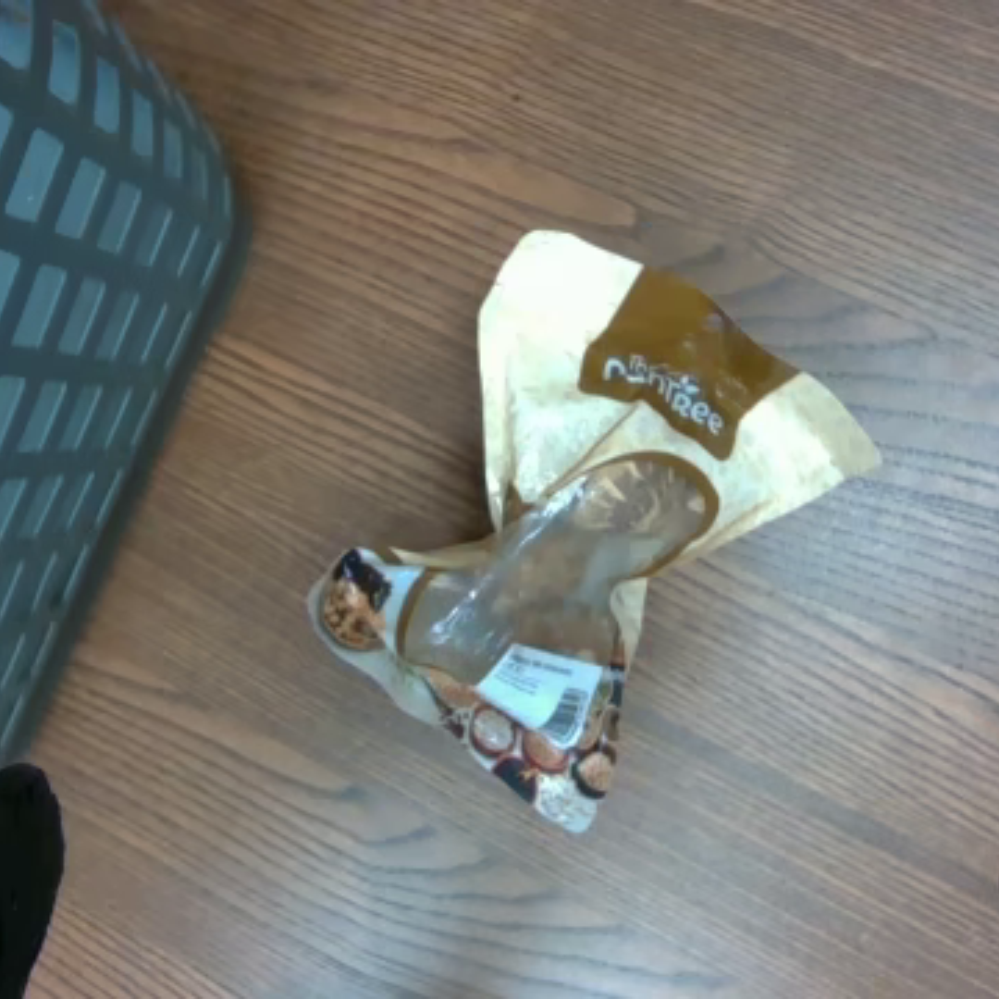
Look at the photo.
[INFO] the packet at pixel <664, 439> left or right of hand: right
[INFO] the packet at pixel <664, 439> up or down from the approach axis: down
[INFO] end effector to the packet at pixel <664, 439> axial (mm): 233
